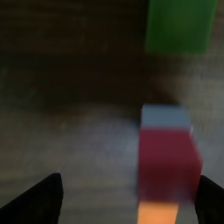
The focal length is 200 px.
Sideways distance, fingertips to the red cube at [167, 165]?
1.7 centimeters right.
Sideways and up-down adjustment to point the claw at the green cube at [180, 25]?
2.1 centimeters right, 7.0 centimeters up.
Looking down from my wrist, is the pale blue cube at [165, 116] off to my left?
No.
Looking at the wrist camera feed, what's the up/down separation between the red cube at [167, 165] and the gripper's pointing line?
2.2 centimeters up.
